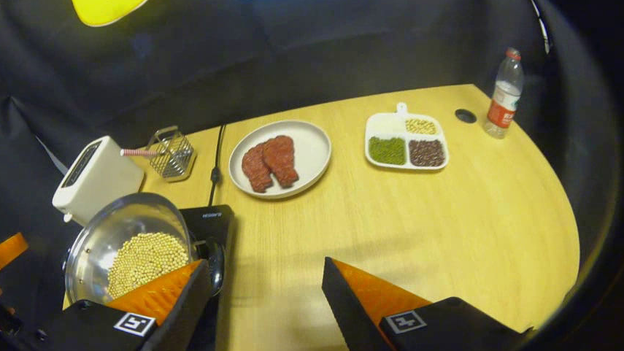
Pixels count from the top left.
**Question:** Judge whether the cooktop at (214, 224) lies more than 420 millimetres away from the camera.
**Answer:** no

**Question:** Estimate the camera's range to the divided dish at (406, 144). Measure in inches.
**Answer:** 16.7 inches

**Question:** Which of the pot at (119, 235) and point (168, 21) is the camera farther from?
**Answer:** point (168, 21)

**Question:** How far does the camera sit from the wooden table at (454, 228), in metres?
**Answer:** 0.313 metres

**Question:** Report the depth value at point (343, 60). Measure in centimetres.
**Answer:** 50.2 centimetres

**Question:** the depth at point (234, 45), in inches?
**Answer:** 17.1 inches

